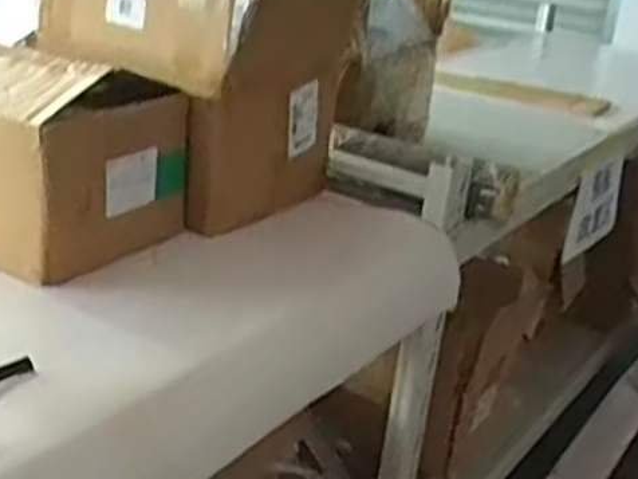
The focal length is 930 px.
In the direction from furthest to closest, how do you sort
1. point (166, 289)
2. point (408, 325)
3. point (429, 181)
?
point (408, 325), point (429, 181), point (166, 289)

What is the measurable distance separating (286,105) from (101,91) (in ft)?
1.018

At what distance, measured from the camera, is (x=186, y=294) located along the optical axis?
121.7 cm

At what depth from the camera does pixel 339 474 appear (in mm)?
1590

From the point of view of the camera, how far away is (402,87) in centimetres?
157.3

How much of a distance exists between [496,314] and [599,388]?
43.49 inches

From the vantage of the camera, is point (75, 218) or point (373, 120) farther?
point (373, 120)

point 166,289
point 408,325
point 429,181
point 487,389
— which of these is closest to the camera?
point 166,289

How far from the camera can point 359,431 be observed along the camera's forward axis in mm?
1561

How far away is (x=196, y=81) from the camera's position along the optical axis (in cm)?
115.3

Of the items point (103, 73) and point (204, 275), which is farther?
point (204, 275)

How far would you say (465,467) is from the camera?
5.916ft

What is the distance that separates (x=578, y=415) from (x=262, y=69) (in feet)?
4.955

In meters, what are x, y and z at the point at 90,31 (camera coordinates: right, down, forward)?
(-0.313, -0.285, 1.261)

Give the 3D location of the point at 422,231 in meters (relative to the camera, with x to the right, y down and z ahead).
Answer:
(0.149, -0.012, 1.359)

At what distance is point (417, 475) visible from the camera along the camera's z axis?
161.1cm

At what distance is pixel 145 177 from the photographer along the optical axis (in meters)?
1.129

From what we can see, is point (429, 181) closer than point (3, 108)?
No

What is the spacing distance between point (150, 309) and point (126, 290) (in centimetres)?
4.3

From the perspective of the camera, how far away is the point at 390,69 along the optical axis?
1.533 meters

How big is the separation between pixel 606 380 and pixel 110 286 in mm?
1810

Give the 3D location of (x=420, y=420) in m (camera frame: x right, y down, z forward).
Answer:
(0.167, 0.300, 1.558)

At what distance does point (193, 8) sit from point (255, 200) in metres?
0.290
